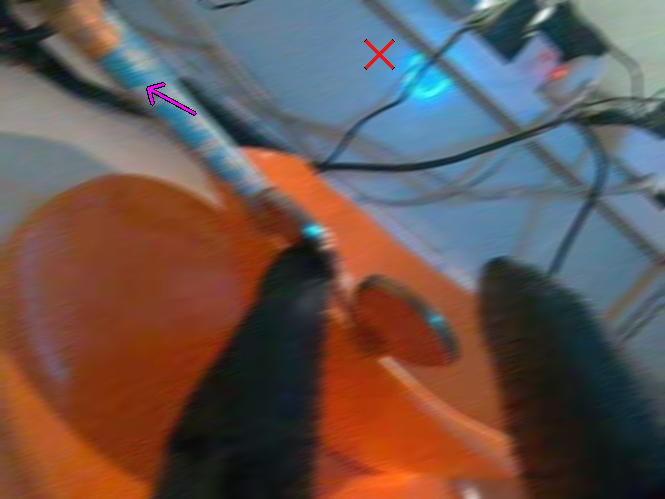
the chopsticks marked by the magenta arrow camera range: 0.09 m
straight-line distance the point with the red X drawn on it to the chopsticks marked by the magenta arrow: 0.43 m
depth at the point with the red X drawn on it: 0.48 m
